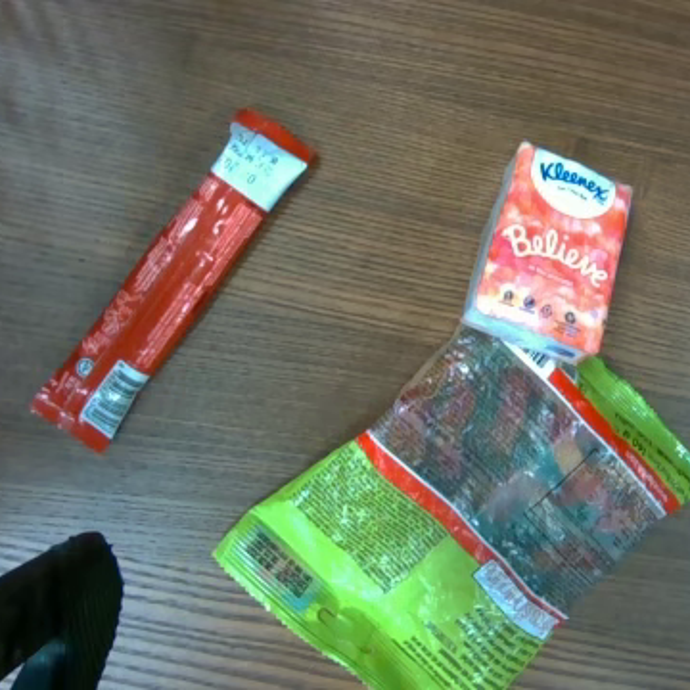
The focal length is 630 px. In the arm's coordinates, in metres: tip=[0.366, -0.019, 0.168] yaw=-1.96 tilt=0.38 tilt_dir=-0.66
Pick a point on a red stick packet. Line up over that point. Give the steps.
Red stick packet: at (83, 399)
Spot straight below the gripper: (387, 387)
Offset right in the picture ≈ -0.124 m
Offset up in the picture ≈ -0.003 m
Picture right, in the arm's axes = (cos(yaw), sin(yaw)) = (cos(-1.96), sin(-1.96)) = (-0.379, -0.925)
Picture up, in the arm's axes = (-sin(yaw), cos(yaw)) = (0.925, -0.379)
Move = offset right × picture right + offset up × picture up = -0.124 × (-0.379, -0.925) + (-0.003) × (0.925, -0.379) = (0.044, 0.116) m
New position = tip + move = (0.366, -0.019) + (0.044, 0.116) = (0.410, 0.097) m
Distance to move = √(0.044² + 0.116²) = 0.124 m
Already lined up (within 0.02 m)? 0.124 ≥ 0.02, so no
